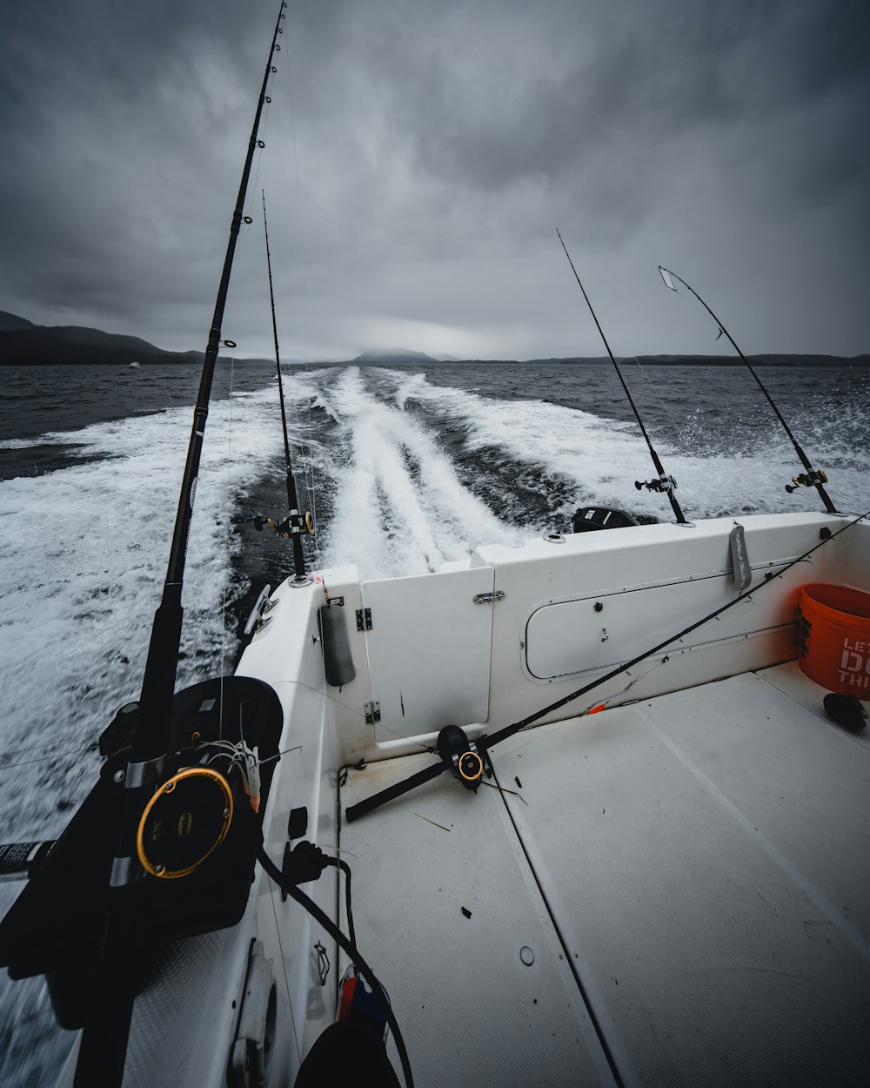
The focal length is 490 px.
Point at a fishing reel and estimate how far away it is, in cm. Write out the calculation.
Location: (464, 757)
Endpoints: (442, 729), (481, 782)
Apparent span = sqrt((481 - 442)^2 + (782 - 729)^2) = 66 px
Physical span: about 12.8 cm
Distance from the camera = focal length * physical span / apparent span = 490 * 12.8 / 66 = 95.0 cm
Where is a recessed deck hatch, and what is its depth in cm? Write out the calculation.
Location: (643, 622)
Endpoints: (525, 644), (804, 579)
Apparent span = sqrt((804 - 525)^2 + (644 - 579)^2) = 286 px
Physical span: about 63.9 cm
Distance from the camera = focal length * physical span / apparent span = 490 * 63.9 / 286 = 109.5 cm
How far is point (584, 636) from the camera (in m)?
1.079
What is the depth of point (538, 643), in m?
1.057
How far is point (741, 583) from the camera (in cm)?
114.1
